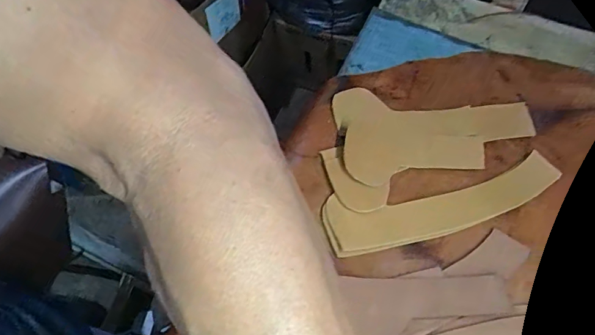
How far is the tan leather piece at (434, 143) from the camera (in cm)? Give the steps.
Opposite edges: (343, 147), (530, 116)
Actual span ≈ 18.2 cm
Span in the image = √((530 - 343)² + (147 - 116)²) = 190 px
Focal length ≈ 460 px
Depth = focal length × actual span / span in the image = 460 × 18.2 / 190 = 44.1 cm
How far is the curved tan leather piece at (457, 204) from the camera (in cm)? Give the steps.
Opposite edges: (323, 224), (561, 174)
Actual span ≈ 21.3 cm
Span in the image = √((561 - 323)² + (224 - 174)²) = 243 px
Depth = focal length × actual span / span in the image = 460 × 21.3 / 243 = 40.3 cm
